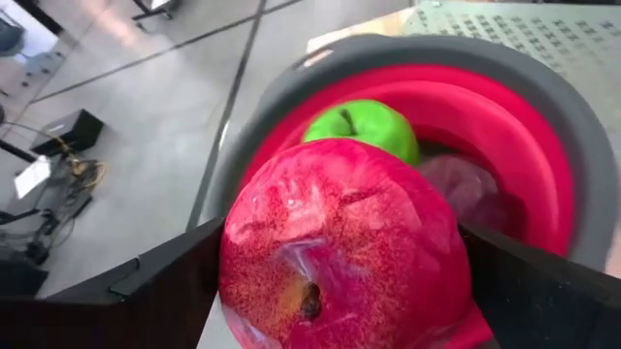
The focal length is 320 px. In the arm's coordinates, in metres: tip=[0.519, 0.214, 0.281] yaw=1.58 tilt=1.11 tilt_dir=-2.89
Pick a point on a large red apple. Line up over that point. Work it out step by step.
Large red apple: at (345, 269)
Going straight down, the gripper lands at: (342, 232)
Error right in the picture ≈ 0.010 m
Error up in the picture ≈ -0.026 m
Picture right, in the arm's axes = (cos(yaw), sin(yaw)) = (cos(1.58), sin(1.58)) = (-0.009, 1.000)
Picture up, in the arm's axes = (-sin(yaw), cos(yaw)) = (-1.000, -0.009)
Move = error right * picture right + error up * picture up = 0.010 * (-0.009, 1.000) + (-0.026) * (-1.000, -0.009) = (0.026, 0.010) m
New position = tip + move = (0.519, 0.214) + (0.026, 0.010) = (0.545, 0.224) m
Length of the move = sqrt(0.026^2 + 0.010^2) = 0.028 m
Lined up before the move (within 0.02 m)? 0.028 >= 0.02, so no
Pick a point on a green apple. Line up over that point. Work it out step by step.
Green apple: at (363, 120)
Going straight down, the gripper lands at: (342, 232)
Error right in the picture ≈ 0.007 m
Error up in the picture ≈ 0.094 m
Picture right, in the arm's axes = (cos(yaw), sin(yaw)) = (cos(1.58), sin(1.58)) = (-0.009, 1.000)
Picture up, in the arm's axes = (-sin(yaw), cos(yaw)) = (-1.000, -0.009)
Move = error right * picture right + error up * picture up = 0.007 * (-0.009, 1.000) + 0.094 * (-1.000, -0.009) = (-0.094, 0.006) m
New position = tip + move = (0.519, 0.214) + (-0.094, 0.006) = (0.425, 0.220) m
Length of the move = sqrt((-0.094)^2 + 0.006^2) = 0.094 m
Lined up before the move (within 0.02 m)? 0.094 >= 0.02, so no
